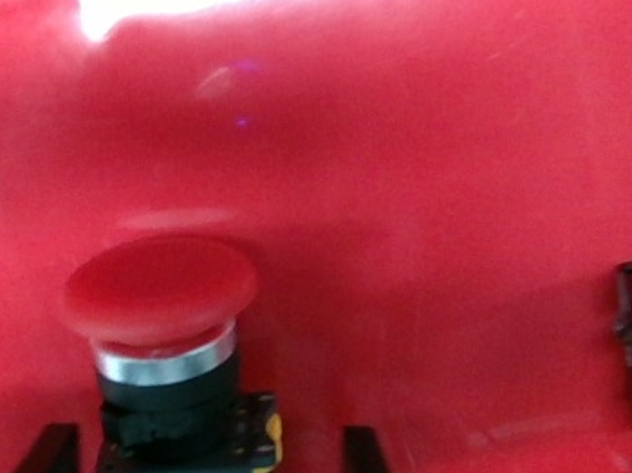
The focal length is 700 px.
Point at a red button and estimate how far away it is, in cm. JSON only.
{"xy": [161, 289], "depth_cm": 13.4}
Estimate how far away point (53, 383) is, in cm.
16.2
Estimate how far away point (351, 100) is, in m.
0.148
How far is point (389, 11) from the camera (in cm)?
14.4
